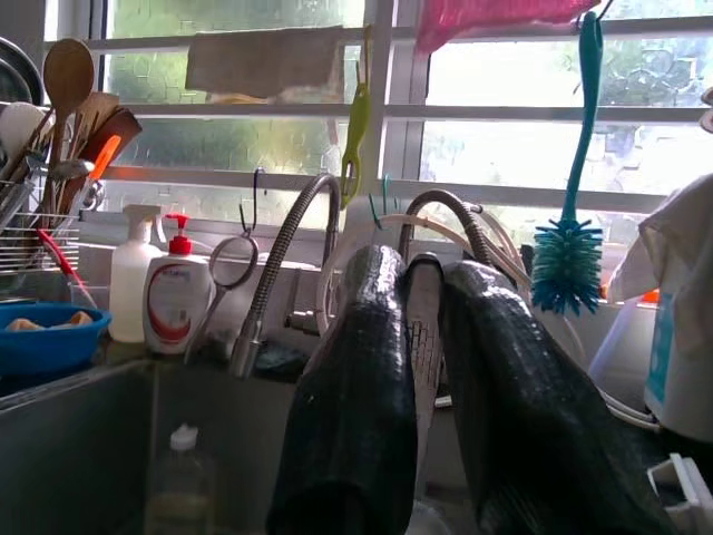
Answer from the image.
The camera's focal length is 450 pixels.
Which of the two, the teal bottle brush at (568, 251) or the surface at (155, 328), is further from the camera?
The surface at (155, 328) is further.

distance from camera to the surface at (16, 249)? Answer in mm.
594 mm or so.

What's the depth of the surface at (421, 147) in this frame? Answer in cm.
Depth: 66.6 cm.

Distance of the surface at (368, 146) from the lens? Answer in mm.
The surface at (368, 146) sits about 596 mm away.

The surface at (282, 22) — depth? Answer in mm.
It's roughly 734 mm from the lens.

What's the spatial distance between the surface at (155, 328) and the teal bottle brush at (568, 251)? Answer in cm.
It's about 51.0 cm.

